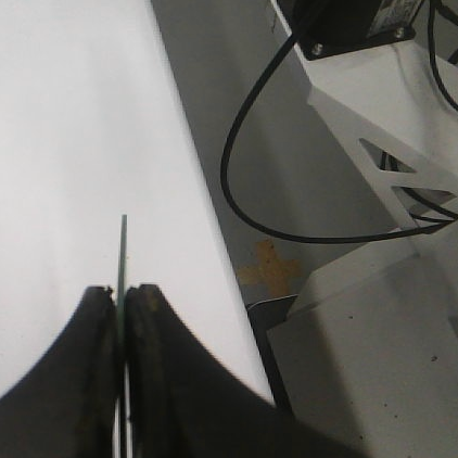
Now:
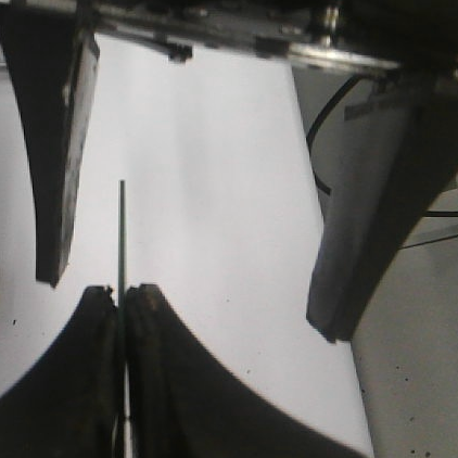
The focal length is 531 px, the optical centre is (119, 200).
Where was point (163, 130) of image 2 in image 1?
[69, 184]
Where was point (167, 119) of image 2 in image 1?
[73, 175]
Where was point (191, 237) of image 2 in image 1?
[98, 275]
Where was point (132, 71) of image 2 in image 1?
[40, 138]
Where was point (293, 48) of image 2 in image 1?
moved
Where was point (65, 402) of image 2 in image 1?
on the gripper
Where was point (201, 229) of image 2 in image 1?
[107, 267]
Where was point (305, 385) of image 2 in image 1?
hidden
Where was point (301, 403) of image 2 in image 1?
hidden
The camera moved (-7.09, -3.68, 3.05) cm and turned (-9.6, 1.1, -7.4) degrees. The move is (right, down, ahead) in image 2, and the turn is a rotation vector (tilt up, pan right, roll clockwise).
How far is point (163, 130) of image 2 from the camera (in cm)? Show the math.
Same point in image 1: (69, 184)
Lens distortion: small
Without the rotation = (69, 184) rotated by (9.6, -1.1, 7.4) degrees = (66, 87)
Parallax in x = 66 - 163 = -97 px
Pixels from centre = 66 - 119 = -53 px
Depth = (focal length · move right - pixels from centre · move ahead) / parallax = (531 · (-7.09) - (-53) · 3.05) / (-97) = (-3764.79 - (-161.65)) / (-97) = -3603.14 / (-97) = 37.1 cm
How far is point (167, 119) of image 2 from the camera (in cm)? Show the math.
Same point in image 1: (73, 175)
Lens distortion: small
Without the rotation = (73, 175) rotated by (9.6, -1.1, 7.4) degrees = (71, 78)
Parallax in x = 71 - 167 = -96 px
Pixels from centre = 71 - 119 = -48 px
Depth = (focal length · move right - pixels from centre · move ahead) / parallax = (531 · (-7.09) - (-48) · 3.05) / (-96) = (-3764.79 - (-146.4)) / (-96) = -3618.39 / (-96) = 37.7 cm
